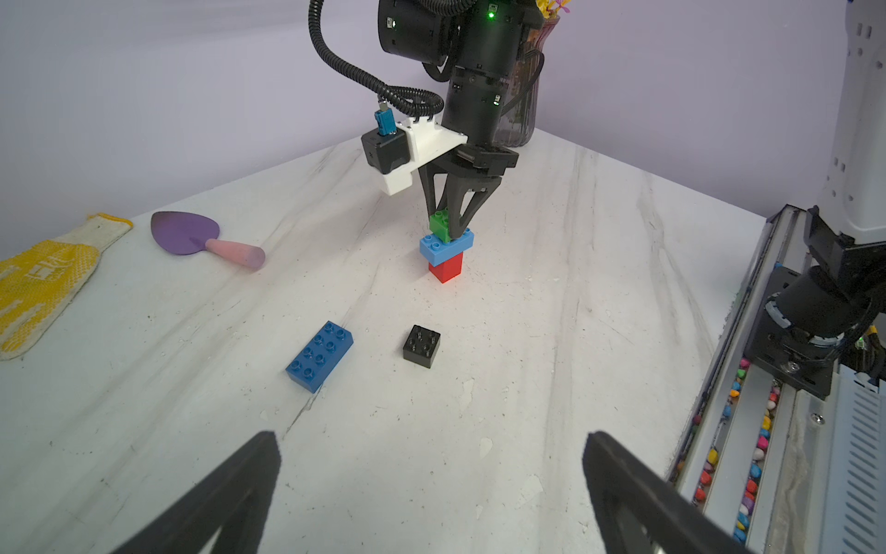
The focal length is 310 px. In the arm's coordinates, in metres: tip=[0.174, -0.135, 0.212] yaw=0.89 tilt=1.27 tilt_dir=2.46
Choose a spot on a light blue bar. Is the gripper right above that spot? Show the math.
Light blue bar: pixel (443, 246)
Going straight down, the gripper lands at: (432, 548)
Error right in the image ≈ 0.010 m
Error up in the image ≈ 0.263 m
Image right, in the arm's axes = (cos(yaw), sin(yaw)) = (cos(0.89), sin(0.89)) = (0.629, 0.777)
Image up, in the arm's axes = (-sin(yaw), cos(yaw)) = (-0.777, 0.629)
Move = error right · image right + error up · image up = 0.010 · (0.629, 0.777) + 0.263 · (-0.777, 0.629) = (-0.198, 0.173) m
Goal = tip + move = (0.174, -0.135) + (-0.198, 0.173) = (-0.024, 0.038) m
Length of the move = √((-0.198)² + 0.173²) = 0.263 m
Lined up (within 0.02 m)? 0.263 ≥ 0.02, so no
